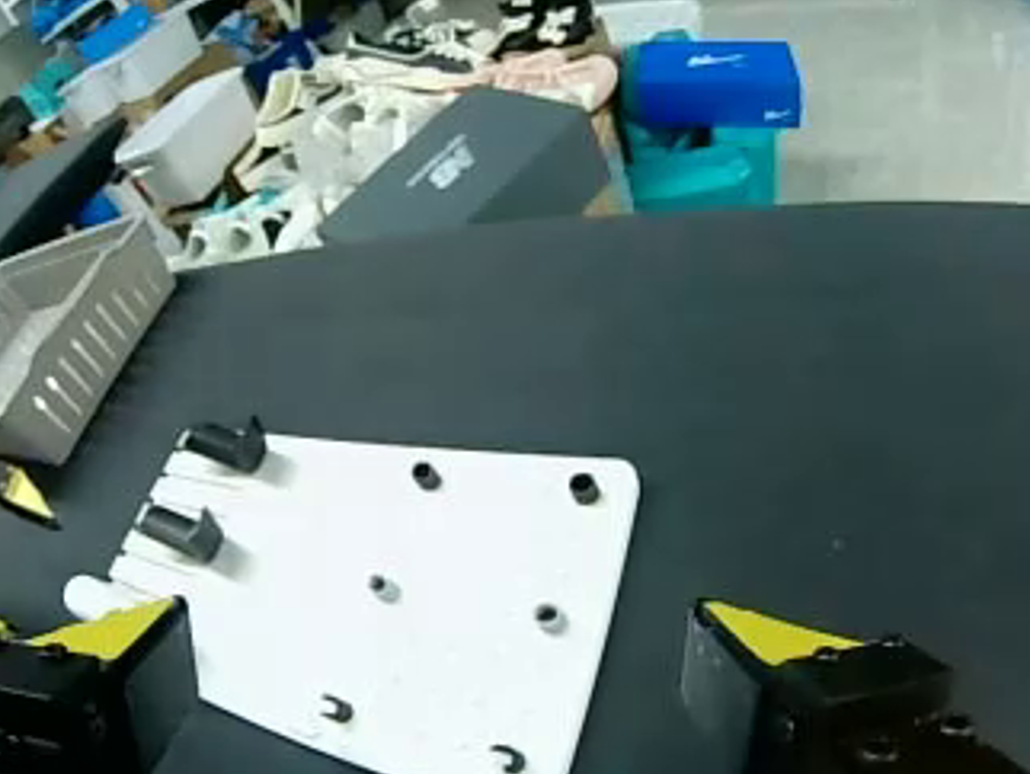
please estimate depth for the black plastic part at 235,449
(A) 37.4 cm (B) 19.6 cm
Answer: A
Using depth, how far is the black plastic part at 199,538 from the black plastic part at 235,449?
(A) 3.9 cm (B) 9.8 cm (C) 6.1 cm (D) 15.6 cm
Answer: C
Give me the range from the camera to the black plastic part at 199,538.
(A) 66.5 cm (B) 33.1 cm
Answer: B
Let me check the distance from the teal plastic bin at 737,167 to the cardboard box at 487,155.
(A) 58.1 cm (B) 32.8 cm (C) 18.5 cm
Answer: A
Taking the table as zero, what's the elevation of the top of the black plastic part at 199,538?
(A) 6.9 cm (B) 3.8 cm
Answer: B
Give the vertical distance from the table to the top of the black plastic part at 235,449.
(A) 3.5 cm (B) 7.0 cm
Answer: A
